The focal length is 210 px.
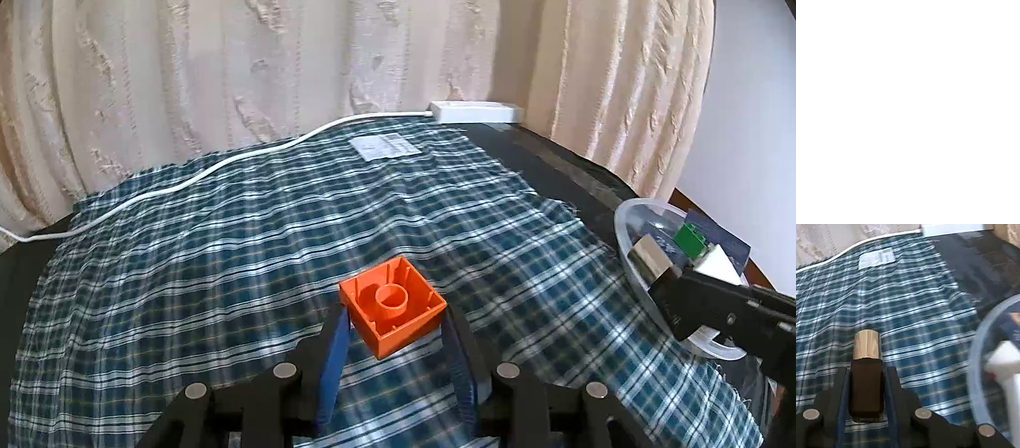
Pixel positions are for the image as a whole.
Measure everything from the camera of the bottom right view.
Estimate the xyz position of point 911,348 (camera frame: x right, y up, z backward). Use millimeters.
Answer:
(4, -14, -244)

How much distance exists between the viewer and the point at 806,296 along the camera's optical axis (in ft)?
1.242

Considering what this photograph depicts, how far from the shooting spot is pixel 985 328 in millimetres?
208

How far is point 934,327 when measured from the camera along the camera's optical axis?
0.848 ft

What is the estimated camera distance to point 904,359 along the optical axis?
0.236 m

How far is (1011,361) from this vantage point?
0.565ft

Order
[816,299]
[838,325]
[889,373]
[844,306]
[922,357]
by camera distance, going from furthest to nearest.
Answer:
[816,299], [844,306], [838,325], [922,357], [889,373]

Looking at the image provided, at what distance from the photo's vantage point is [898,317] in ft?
0.953

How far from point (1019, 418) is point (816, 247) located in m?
0.548

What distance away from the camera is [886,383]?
0.357 ft

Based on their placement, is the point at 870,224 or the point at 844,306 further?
the point at 870,224

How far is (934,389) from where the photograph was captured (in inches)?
8.17

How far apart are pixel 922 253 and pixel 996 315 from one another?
0.255 meters

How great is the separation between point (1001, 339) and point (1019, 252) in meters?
0.269

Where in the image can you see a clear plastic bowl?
(984, 388)

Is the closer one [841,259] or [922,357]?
[922,357]

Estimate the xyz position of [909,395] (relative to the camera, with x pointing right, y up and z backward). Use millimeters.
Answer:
(1, -28, -96)

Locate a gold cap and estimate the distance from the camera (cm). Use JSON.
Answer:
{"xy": [866, 344], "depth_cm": 13.1}

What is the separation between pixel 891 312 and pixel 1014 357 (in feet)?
0.601
